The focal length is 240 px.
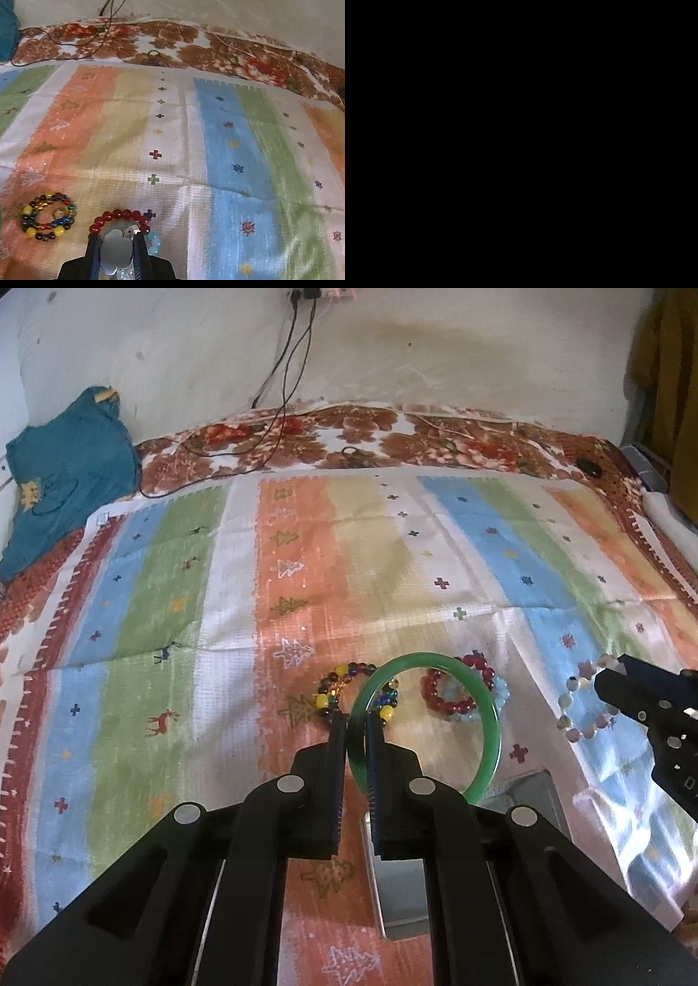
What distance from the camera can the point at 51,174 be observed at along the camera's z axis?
1.089 feet

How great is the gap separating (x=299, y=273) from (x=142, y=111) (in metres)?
0.406

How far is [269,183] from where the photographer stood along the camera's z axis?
38.3 centimetres

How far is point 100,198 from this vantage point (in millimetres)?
312

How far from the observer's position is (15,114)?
43.7cm

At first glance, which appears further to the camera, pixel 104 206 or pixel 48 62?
pixel 48 62

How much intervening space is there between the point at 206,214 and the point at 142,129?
0.201m

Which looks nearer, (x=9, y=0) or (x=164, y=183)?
(x=164, y=183)

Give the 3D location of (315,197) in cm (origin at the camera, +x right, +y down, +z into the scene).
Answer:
(27.3, 8.8, 37.9)

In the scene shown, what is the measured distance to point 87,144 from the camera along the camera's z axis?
391mm

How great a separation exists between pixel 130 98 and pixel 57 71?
0.260 meters

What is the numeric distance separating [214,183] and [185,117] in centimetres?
17.5

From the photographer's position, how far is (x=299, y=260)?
278mm

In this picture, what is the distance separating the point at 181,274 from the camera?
0.241 m

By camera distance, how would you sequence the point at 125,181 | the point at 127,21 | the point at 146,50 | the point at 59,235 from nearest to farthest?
1. the point at 59,235
2. the point at 125,181
3. the point at 146,50
4. the point at 127,21

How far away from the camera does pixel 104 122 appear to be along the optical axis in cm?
44.5

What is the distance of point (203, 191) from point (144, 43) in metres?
0.620

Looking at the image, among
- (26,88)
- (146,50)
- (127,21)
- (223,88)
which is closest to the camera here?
(26,88)

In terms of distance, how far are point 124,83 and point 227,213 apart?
398mm

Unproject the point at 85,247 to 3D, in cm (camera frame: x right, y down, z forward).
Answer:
(-10.3, 13.0, 25.4)

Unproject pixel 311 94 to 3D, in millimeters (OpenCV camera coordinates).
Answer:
(487, -178, 723)

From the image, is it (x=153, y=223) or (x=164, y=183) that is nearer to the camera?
(x=153, y=223)

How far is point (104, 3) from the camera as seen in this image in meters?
0.841
